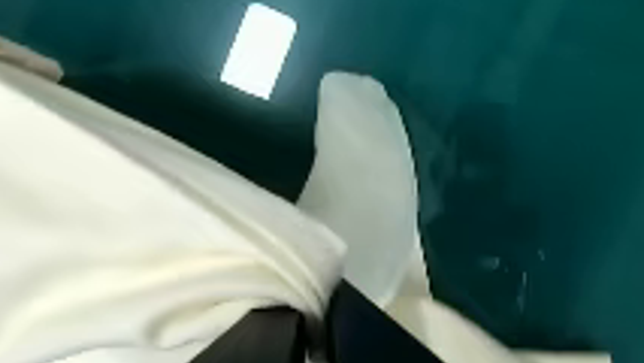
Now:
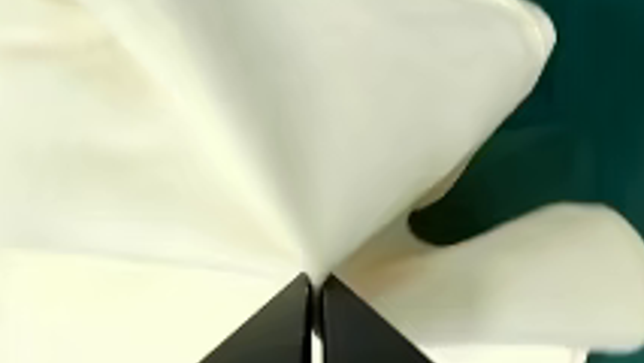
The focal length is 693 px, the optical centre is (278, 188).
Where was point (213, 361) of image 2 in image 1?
on the gripper
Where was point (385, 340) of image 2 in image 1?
on the gripper
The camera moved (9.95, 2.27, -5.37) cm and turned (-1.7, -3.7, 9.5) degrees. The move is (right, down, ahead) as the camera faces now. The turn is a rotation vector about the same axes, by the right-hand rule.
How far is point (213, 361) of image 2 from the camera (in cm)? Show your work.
Match in image 1: it moves with the camera, so can't triangulate
Depth by eye ≈ 11.8 cm
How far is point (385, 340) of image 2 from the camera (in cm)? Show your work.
Match in image 1: it moves with the camera, so can't triangulate
Depth by eye ≈ 12.9 cm
